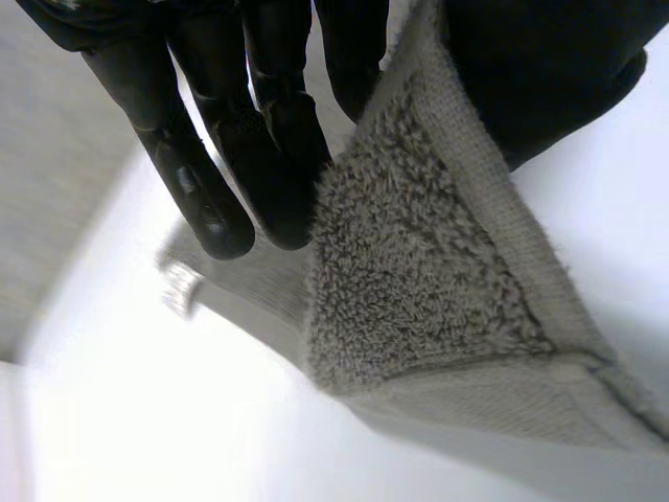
Operator: What distance separates the spot at pixel (29, 104) from the camera?
Robot: ~55.6 centimeters
Operator: Give the 3D distance separating the spot at pixel (62, 146) and the spot at pixel (75, 100).
Robot: ~6.9 centimeters
Operator: the depth at the spot at pixel (26, 228)?
Robot: ~58.9 centimeters
Operator: Looking at this photo, what's the depth of the spot at pixel (75, 100)?
Robot: ~58.7 centimeters
Operator: i need the depth for the spot at pixel (62, 146)
Robot: ~59.1 centimeters
Operator: From where this photo was taken, how far away is the spot at pixel (87, 117)?
Robot: ~60.1 centimeters
Operator: What's the camera's distance to the spot at pixel (93, 183)?
Robot: ~62.8 centimeters
